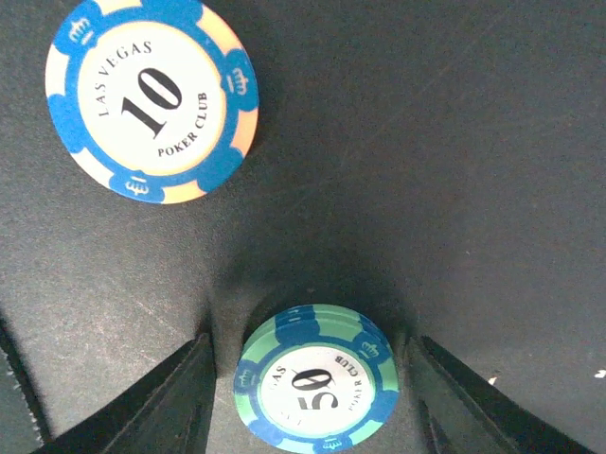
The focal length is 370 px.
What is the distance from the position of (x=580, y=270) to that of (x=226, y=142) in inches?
3.54

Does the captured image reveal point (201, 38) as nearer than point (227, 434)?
Yes

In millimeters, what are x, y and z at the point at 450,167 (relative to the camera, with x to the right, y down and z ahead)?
(33, -13, 82)

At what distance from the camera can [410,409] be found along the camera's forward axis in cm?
10.2

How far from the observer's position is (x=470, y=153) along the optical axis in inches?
3.18

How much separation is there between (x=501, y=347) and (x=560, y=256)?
28mm

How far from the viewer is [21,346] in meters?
0.093

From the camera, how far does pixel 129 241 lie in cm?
8.5

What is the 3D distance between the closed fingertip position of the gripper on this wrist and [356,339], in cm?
1.8

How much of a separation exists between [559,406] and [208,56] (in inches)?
5.00

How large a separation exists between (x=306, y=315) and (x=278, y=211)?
0.083 feet

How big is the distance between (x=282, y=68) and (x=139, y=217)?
45 millimetres

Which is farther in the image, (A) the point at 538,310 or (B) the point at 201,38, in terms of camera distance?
(A) the point at 538,310

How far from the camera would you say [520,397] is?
102 mm

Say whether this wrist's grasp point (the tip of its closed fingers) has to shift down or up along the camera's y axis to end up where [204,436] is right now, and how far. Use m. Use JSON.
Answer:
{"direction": "down", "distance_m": 0.018}

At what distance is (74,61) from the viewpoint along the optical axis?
67 millimetres

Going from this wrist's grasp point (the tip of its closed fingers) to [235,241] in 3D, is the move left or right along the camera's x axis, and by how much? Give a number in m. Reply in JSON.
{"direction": "left", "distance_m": 0.018}

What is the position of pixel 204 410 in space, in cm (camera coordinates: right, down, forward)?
(-2.3, 4.4, 8.9)

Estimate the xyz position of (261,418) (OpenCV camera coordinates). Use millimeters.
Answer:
(-9, 46, 89)

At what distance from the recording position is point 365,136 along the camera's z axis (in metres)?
0.079

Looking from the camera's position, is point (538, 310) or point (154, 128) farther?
point (538, 310)

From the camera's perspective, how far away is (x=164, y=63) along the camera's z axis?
0.068 m

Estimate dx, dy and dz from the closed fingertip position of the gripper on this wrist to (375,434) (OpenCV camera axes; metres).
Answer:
(0.019, 0.026, 0.010)

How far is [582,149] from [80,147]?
0.348 ft

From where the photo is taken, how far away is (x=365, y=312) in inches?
3.64
